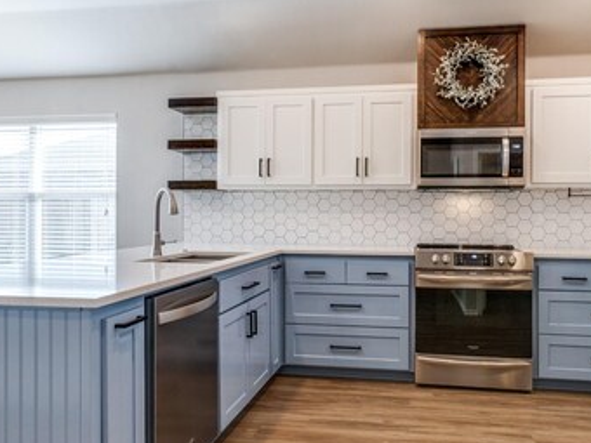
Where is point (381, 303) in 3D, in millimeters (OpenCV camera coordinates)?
(615, 577, 3793)

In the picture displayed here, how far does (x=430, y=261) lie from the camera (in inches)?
143

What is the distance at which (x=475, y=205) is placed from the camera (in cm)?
421

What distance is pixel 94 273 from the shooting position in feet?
7.28

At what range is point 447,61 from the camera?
3822mm

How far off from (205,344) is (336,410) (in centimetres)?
117

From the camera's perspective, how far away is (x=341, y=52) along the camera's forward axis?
171 inches

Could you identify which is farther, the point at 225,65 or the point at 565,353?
the point at 225,65

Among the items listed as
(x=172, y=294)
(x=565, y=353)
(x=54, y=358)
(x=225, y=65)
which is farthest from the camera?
(x=225, y=65)

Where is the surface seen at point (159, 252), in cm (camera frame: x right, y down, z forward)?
(-76, 18, 315)

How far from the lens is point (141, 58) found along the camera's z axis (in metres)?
4.68

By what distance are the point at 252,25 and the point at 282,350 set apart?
7.94ft

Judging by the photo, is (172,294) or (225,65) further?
(225,65)

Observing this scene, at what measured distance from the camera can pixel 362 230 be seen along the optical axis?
447cm

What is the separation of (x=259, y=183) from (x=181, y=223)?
96 centimetres

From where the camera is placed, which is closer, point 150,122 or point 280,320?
point 280,320

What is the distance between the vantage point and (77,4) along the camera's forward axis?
13.4 ft

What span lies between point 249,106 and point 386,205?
135 centimetres

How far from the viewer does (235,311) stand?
290cm

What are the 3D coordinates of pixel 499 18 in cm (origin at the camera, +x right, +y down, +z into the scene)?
(144, -143, 373)

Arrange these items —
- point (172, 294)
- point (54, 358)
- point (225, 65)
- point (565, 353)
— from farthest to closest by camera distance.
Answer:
point (225, 65), point (565, 353), point (172, 294), point (54, 358)

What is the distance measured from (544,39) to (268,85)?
7.22 ft

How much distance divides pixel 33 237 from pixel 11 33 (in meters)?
1.77
